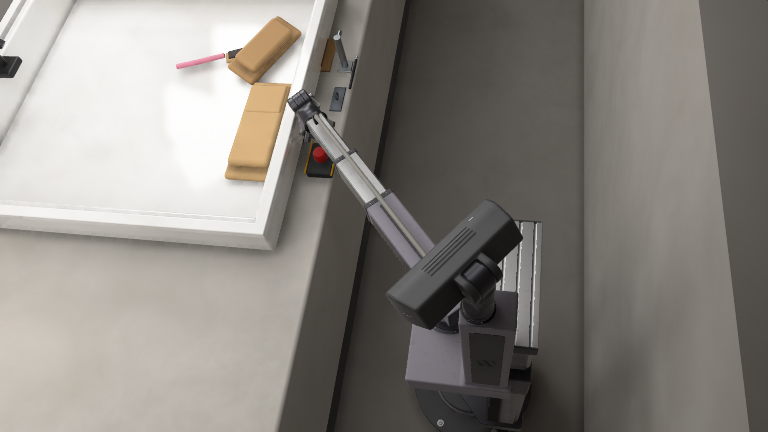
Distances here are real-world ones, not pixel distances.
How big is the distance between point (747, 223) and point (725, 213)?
3.7cm

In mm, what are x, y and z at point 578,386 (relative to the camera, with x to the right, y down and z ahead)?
(796, 697, 2447)

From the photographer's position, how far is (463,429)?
2390mm

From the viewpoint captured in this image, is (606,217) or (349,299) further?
(349,299)

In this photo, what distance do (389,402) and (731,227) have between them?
1790 mm

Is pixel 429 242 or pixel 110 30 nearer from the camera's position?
pixel 429 242

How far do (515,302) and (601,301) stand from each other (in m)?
1.167

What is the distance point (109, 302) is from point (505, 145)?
1.953 m

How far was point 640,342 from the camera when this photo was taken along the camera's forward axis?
1.549 metres

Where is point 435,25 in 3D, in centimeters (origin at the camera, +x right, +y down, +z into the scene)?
(30.1, -111.2, 349.2)

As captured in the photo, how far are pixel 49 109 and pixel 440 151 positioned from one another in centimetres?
180.8

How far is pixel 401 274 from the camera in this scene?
2.790 meters

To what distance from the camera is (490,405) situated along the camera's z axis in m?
2.013

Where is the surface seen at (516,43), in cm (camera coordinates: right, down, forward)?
(74.0, -96.3, 334.1)

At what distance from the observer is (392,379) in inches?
101.15

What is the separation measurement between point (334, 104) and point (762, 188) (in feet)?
5.395

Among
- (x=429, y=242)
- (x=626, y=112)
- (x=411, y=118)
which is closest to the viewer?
(x=429, y=242)

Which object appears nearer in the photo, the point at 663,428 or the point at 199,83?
the point at 663,428

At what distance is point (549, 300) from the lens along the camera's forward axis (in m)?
2.632

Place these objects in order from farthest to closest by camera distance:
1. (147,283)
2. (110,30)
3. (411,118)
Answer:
(411,118)
(110,30)
(147,283)

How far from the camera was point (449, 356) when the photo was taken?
1.624 metres

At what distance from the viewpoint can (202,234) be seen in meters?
2.079

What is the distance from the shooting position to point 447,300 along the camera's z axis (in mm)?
1012
